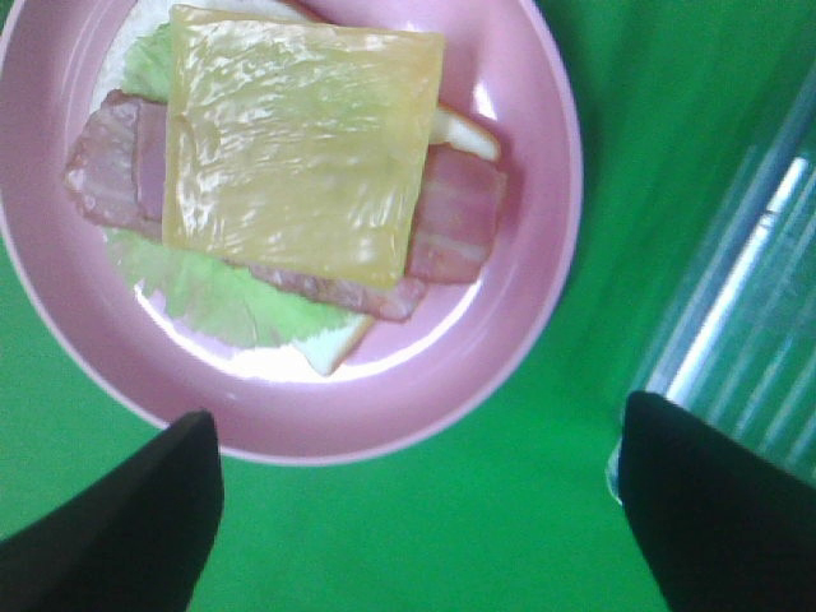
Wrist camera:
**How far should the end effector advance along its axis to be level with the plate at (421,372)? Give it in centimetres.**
11.4

